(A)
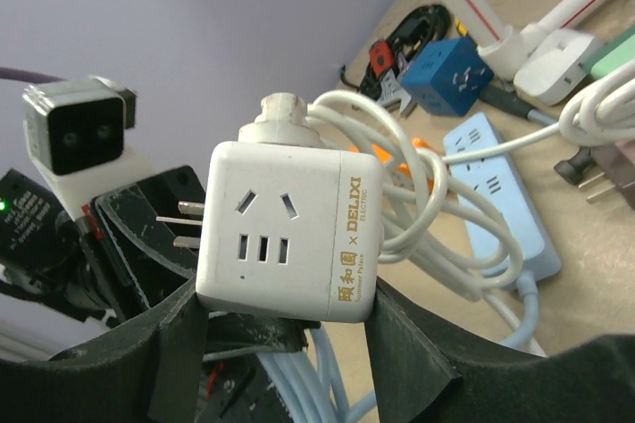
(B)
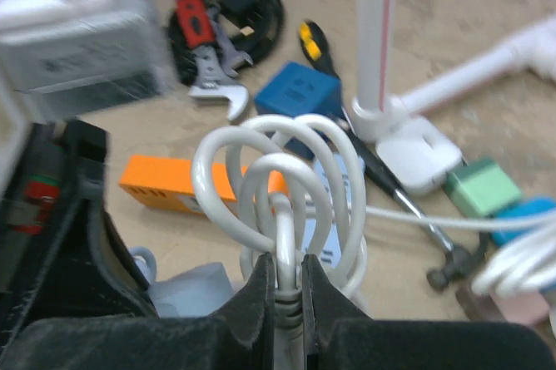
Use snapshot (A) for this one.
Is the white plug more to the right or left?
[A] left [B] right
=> [B] right
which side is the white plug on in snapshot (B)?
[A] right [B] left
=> [A] right
